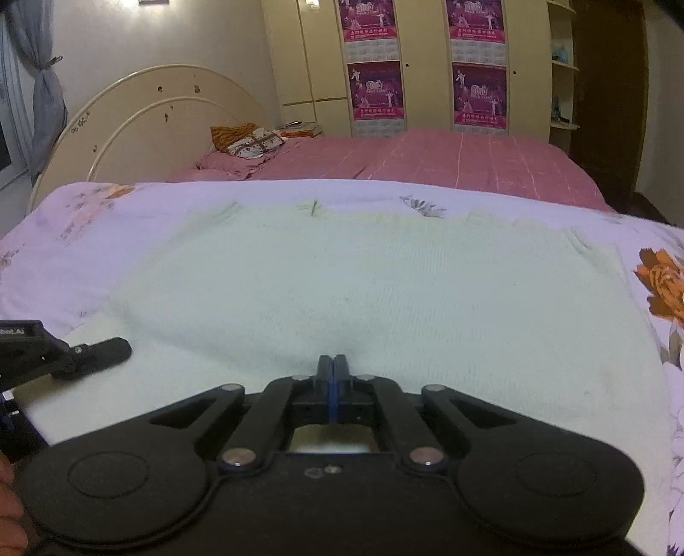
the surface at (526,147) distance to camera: 135 centimeters
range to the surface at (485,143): 140 centimeters
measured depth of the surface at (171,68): 119 centimeters
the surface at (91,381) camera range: 16 centimeters
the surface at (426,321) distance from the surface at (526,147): 173 centimeters
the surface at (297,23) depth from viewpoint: 176 centimeters
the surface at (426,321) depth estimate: 17 centimeters
